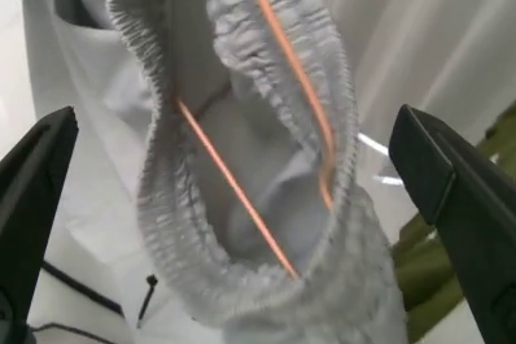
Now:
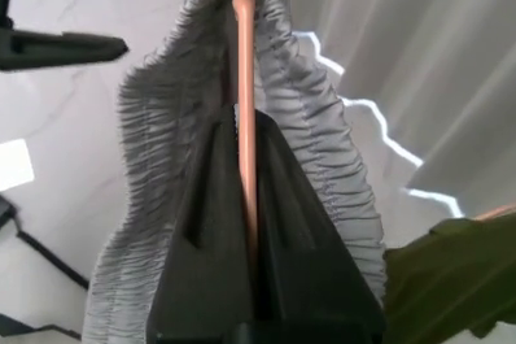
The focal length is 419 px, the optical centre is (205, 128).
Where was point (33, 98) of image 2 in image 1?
[13, 112]
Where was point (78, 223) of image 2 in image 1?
[67, 230]
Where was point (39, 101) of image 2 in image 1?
[20, 115]
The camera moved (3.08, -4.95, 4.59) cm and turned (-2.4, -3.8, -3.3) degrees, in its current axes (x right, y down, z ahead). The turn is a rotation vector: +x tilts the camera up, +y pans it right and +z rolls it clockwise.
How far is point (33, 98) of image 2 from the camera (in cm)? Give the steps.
Same point in image 1: (13, 112)
Lens distortion: small
Corrected for the turn = (13, 112) rotated by (2.4, 3.8, 3.3) degrees = (47, 85)
Shift in x = 47 - 33 = 14 px
Pixels from centre = 47 - 205 = -158 px
Depth = (focal length * move right - pixels from centre * move ahead) / shift = (419 * 3.08 - (-158) * 4.59) / 14 = (1290.52 - (-725.22)) / 14 = 2015.74 / 14 = 144.0 cm
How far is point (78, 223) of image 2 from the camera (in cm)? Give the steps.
Same point in image 1: (67, 230)
Lens distortion: small
Corrected for the turn = (67, 230) rotated by (2.4, 3.8, 3.3) degrees = (93, 203)
Shift in y = 203 - 223 = -20 px
Pixels from centre = 203 - 128 = 75 px
Depth = (focal length * move down - pixels from centre * move ahead) / shift = (419 * (-4.95) - 75 * 4.59) / (-20) = (-2074.05 - 344.25) / (-20) = -2418.3 / (-20) = 120.9 cm
